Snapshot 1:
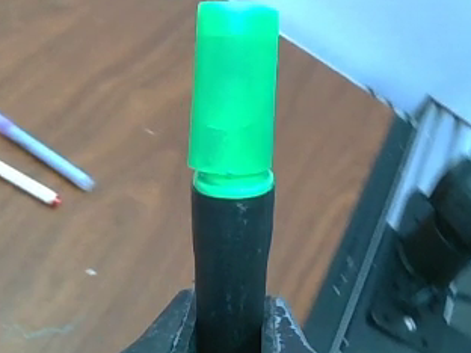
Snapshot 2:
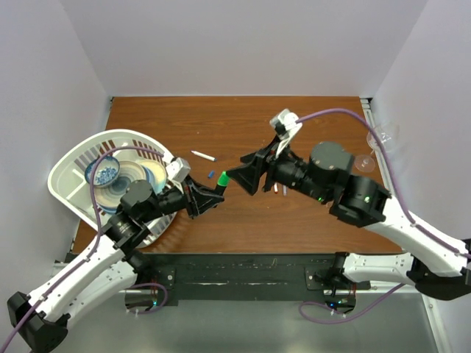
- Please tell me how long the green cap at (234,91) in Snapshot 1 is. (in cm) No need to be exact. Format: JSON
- {"answer_cm": 4}
